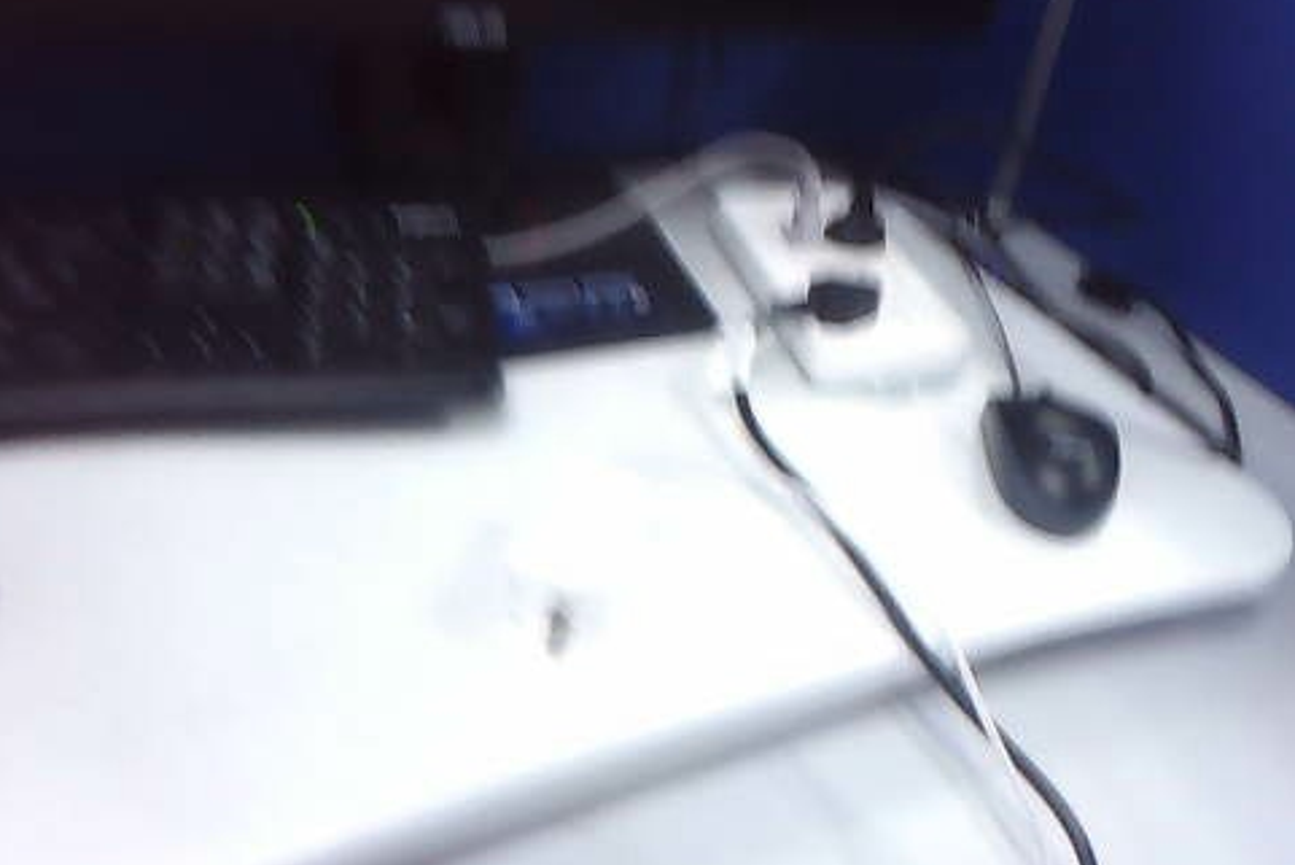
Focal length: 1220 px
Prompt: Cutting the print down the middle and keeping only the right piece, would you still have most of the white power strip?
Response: yes

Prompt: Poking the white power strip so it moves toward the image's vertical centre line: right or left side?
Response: right

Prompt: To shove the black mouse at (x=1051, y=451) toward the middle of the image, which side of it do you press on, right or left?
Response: right

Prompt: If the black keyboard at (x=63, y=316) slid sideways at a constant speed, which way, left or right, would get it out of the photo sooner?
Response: left

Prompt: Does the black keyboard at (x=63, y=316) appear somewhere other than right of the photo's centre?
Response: yes

